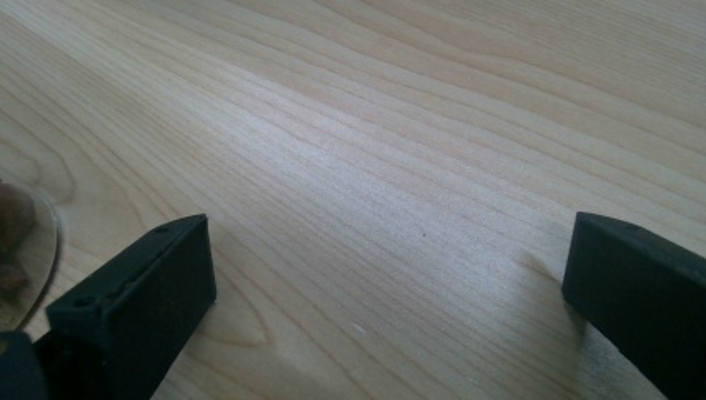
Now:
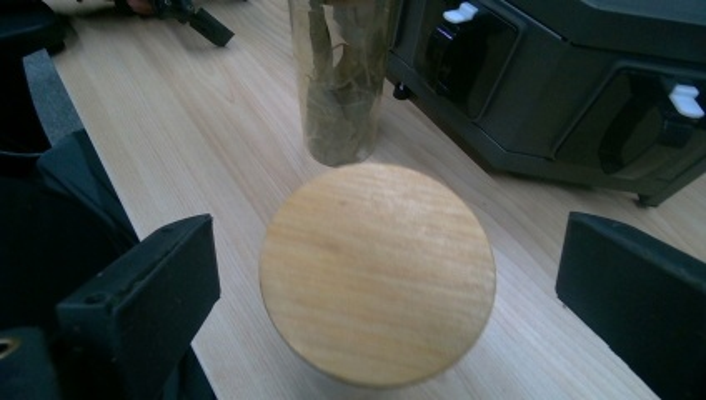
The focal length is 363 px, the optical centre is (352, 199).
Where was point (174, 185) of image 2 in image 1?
out of view
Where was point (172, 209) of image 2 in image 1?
out of view
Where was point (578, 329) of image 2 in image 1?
[431, 89]
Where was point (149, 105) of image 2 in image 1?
out of view
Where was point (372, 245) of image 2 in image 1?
moved
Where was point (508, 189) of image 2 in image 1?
out of view
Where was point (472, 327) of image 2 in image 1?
moved
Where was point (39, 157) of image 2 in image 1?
out of view
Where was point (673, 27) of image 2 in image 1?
out of view
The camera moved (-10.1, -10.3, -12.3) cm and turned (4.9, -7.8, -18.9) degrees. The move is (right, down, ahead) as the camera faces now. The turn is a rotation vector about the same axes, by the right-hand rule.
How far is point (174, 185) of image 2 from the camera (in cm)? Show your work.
Match in image 1: out of view, so can't triangulate
Depth ~ 29.6 cm
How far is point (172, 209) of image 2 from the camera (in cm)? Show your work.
Match in image 1: out of view, so can't triangulate
Depth ~ 28.4 cm
